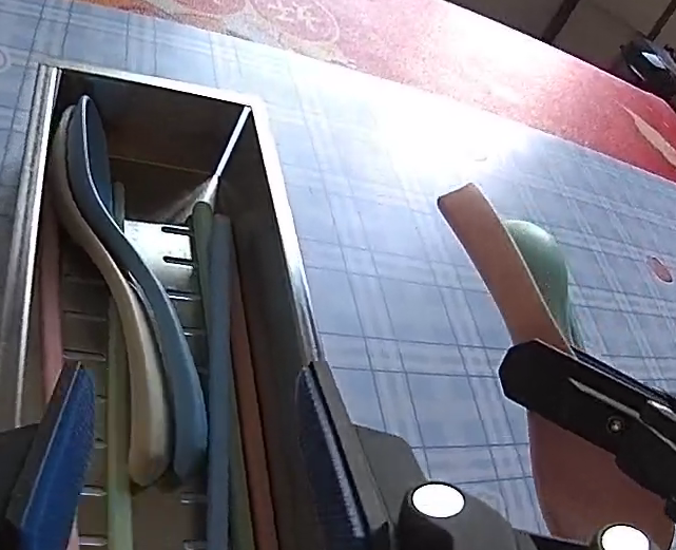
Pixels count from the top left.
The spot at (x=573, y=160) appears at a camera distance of 497 millimetres.
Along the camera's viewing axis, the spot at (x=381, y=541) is 79 millimetres out.
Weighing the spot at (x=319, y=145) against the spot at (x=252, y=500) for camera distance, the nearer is the spot at (x=252, y=500).
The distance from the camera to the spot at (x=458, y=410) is 268 millimetres.
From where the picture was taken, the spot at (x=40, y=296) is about 201 millimetres away.
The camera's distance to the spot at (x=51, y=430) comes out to 89 millimetres.
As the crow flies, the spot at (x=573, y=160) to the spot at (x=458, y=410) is 304 millimetres.
